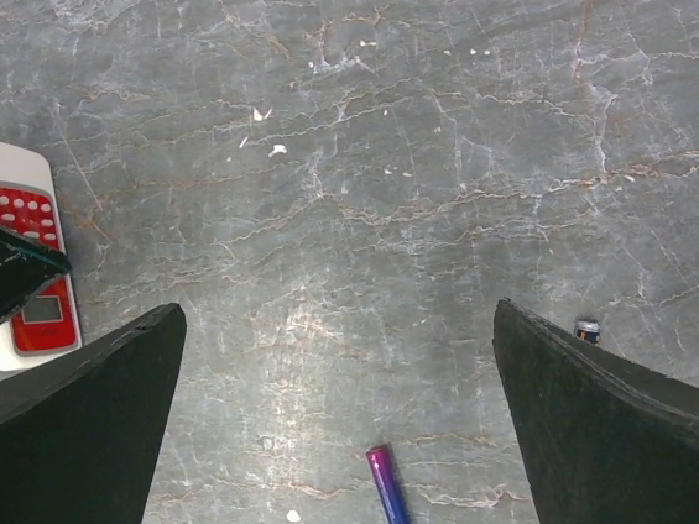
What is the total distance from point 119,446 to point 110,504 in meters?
0.011

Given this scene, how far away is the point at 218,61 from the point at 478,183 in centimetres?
17.1

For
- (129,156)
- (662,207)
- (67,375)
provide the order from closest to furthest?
(67,375) → (662,207) → (129,156)

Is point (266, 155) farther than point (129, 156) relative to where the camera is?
No

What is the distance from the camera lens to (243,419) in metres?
0.301

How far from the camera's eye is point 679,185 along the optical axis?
25.5 centimetres

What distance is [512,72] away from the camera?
27.7 cm

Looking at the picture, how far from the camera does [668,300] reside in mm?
254

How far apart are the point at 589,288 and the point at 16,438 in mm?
250

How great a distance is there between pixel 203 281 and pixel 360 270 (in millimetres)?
94

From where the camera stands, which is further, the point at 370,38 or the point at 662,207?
the point at 370,38

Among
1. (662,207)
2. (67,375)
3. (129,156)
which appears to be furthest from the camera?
(129,156)

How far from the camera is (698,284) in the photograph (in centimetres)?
25.1

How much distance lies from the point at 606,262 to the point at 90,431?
9.47 inches

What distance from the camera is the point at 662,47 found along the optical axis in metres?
0.260

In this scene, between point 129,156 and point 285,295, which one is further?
point 129,156

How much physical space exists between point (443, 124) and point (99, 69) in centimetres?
22.4

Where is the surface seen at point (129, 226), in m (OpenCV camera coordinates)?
(-0.136, -0.022, 0.326)

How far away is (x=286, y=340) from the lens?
298 millimetres

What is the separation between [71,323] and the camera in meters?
0.325

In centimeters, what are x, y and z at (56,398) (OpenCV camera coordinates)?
(-4.7, 2.2, 8.4)

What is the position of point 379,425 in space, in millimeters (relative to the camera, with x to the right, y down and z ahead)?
(16, 86, 283)

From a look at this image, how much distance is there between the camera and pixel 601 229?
10.33 inches
